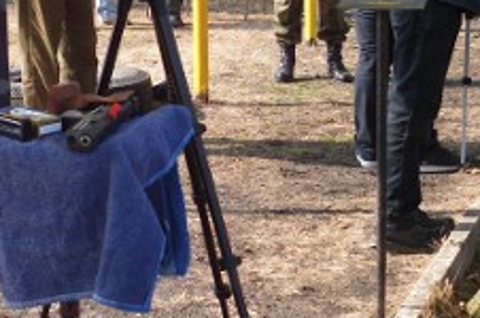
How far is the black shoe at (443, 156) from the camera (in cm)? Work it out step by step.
Edge pixels: (420, 163), (462, 163)
Real size parallel to the image plane: about 21.3 cm
Apparent size = 462 - 420 = 42 px
Focal length: about 1360 px
Depth = focal length * real size / apparent size = 1360 * 21.3 / 42 = 689.7 cm
